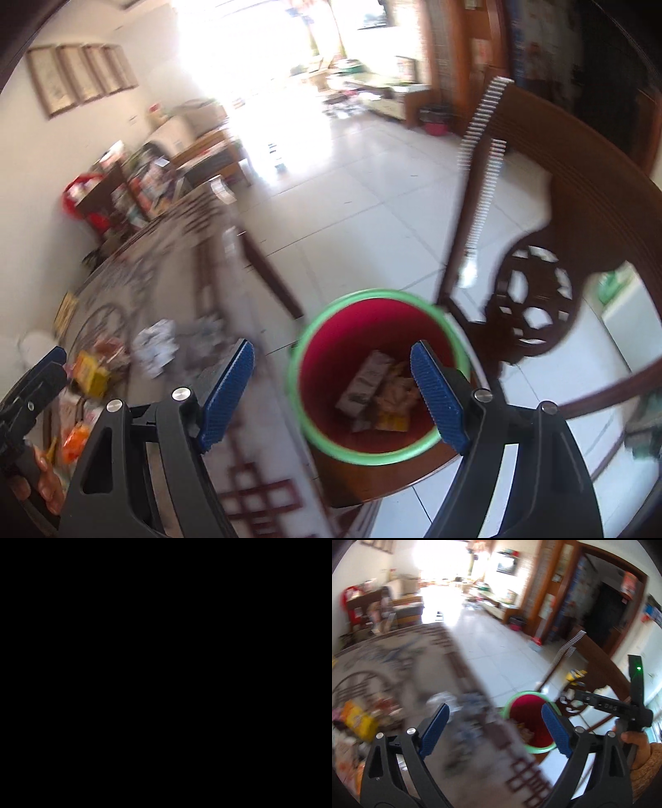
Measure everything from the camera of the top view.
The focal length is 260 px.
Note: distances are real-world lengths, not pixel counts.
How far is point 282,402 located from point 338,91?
3.646 meters

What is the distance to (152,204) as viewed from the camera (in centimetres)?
128.2

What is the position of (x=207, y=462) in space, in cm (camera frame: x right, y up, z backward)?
(-14.5, -21.5, -21.4)

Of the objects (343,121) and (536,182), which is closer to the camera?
(536,182)

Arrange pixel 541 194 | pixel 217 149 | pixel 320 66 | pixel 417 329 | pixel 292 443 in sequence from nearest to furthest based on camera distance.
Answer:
pixel 292 443 → pixel 417 329 → pixel 541 194 → pixel 217 149 → pixel 320 66

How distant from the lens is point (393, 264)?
1220 millimetres

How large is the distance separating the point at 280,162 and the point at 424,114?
1.392 metres

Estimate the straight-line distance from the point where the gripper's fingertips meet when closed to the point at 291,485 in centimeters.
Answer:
19.3

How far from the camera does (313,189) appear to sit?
1772 mm

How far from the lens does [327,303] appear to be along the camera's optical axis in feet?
3.887

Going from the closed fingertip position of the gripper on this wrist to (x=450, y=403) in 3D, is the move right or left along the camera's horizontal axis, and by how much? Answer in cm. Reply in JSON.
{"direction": "right", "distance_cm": 3.9}

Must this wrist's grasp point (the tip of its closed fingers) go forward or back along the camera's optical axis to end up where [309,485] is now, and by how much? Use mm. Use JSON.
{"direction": "forward", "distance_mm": 79}

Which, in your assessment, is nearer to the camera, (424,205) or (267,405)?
(267,405)

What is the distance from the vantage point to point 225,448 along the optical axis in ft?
0.730

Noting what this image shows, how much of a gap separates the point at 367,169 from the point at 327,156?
0.466m

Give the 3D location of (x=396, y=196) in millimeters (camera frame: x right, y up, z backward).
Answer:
(405, 514, -1498)

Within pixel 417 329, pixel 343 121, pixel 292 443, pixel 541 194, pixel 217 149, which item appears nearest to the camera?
pixel 292 443

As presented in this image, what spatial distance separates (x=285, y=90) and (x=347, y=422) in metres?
5.207

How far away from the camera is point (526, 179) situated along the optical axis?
1.317 meters

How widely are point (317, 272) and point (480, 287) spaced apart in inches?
31.91

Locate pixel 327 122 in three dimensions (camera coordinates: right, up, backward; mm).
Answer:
(-44, 1830, -2561)

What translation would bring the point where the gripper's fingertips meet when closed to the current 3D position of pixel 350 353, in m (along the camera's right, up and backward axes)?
(0.036, -0.105, -0.341)

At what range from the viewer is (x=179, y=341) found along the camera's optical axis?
1.066 feet

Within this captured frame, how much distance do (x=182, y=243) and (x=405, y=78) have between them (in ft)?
8.860

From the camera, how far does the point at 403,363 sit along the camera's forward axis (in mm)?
481

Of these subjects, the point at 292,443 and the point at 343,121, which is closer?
the point at 292,443

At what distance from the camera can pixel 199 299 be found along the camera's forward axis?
1.185ft
